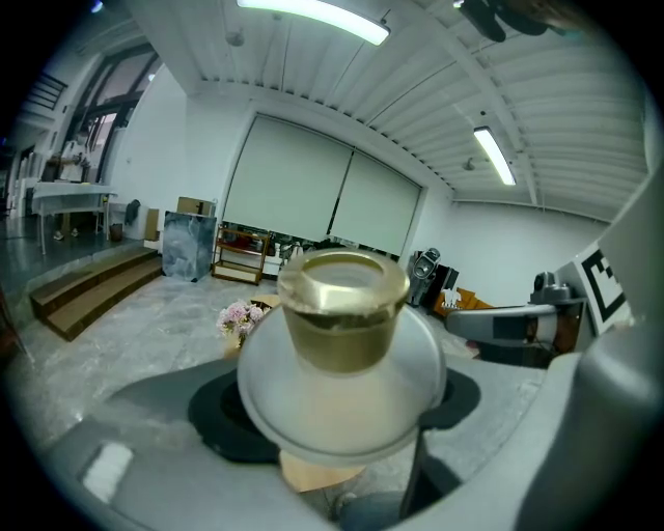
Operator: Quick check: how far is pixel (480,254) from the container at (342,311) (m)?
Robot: 3.66 m
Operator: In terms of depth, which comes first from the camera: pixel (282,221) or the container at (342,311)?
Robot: The container at (342,311)
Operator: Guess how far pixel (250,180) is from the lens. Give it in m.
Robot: 1.93 m
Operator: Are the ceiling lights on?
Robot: Yes, they're lit.
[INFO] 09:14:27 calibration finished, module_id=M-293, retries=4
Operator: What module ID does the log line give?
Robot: The log line gives the module ID as M-293.
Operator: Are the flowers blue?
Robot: No, they're pink.
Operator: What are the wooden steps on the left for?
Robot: They are for walking up to the raised floor.
